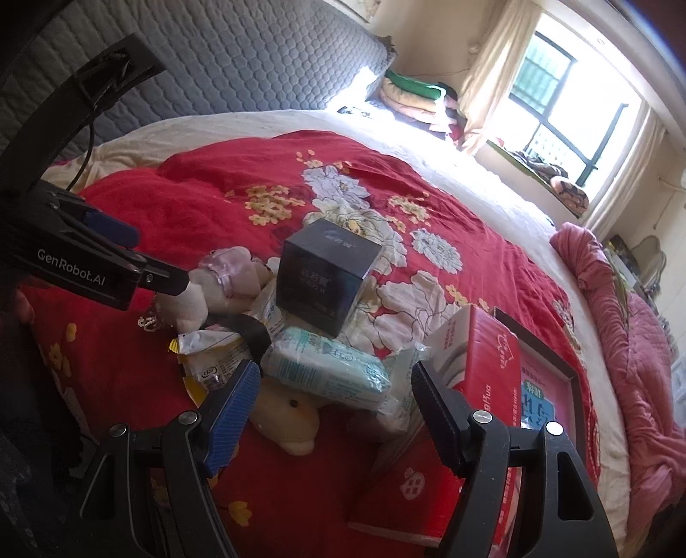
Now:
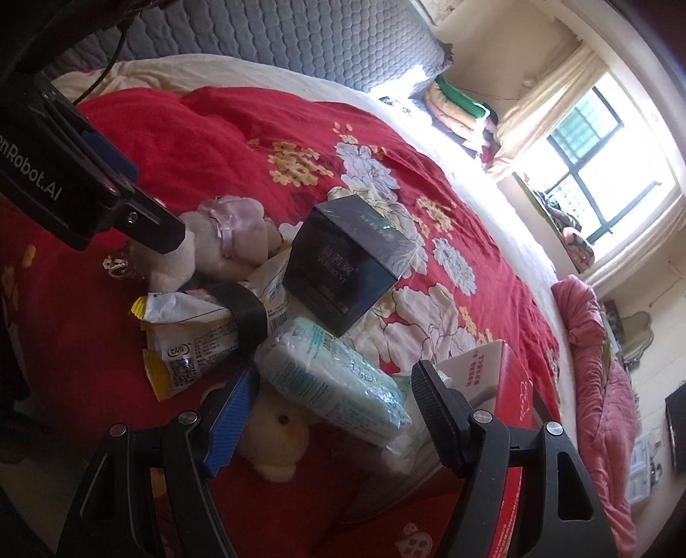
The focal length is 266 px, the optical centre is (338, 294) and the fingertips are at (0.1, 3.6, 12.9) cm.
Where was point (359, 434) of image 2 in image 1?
[352, 403]
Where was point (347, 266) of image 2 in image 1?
[322, 280]
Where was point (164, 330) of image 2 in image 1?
[196, 359]
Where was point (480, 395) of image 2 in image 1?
[452, 353]
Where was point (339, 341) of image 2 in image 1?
[329, 338]
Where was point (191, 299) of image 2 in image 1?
[210, 332]
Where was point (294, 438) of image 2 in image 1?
[306, 417]
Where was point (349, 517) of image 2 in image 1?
[369, 480]
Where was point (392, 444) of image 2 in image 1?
[382, 407]
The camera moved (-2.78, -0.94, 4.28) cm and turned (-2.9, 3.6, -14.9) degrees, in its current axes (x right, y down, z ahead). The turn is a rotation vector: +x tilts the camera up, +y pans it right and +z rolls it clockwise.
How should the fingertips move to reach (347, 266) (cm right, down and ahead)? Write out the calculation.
Same point in image 1: (322, 280)
Lens distortion: small
Without the rotation = (322, 280) rotated by (2.9, -3.6, 14.9) degrees = (311, 261)
Parallax in x = 311 − 347 = -36 px
Pixels from centre = 311 − 338 = -27 px
Depth = (focal length × move right − pixels from centre × move ahead) ÷ parallax = (266 × (-2.78) − (-27) × 4.28) ÷ (-36) = (-739.48 − (-115.56)) ÷ (-36) = -623.92 ÷ (-36) = 17.3 cm
Right of the camera = (x − centre x) × depth ÷ focal length = (347 − 338) × 17.3 ÷ 266 = 0.6 cm
Down from the camera = (y − centre y) × depth ÷ focal length = (266 − 294) × 17.3 ÷ 266 = -1.8 cm
Offset = (right, down, depth) − fingertips = (0.6, -1.8, 17.3) − (0.1, 3.6, 12.9) = (0.5, -5.4, 4.4) cm
Between the fingers? no
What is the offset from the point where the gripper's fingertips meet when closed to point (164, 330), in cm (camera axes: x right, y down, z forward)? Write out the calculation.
Same point in image 1: (196, 359)
Lens distortion: too large to triangulate
Estimated depth ≈ 10.9 cm
Right of the camera ≈ -8.5 cm
Down from the camera ≈ 1.8 cm
Offset = (right, down, depth) − fingertips = (-8.5, 1.8, 10.9) − (0.1, 3.6, 12.9) = (-8.6, -1.8, -2.0) cm
Between the fingers? no
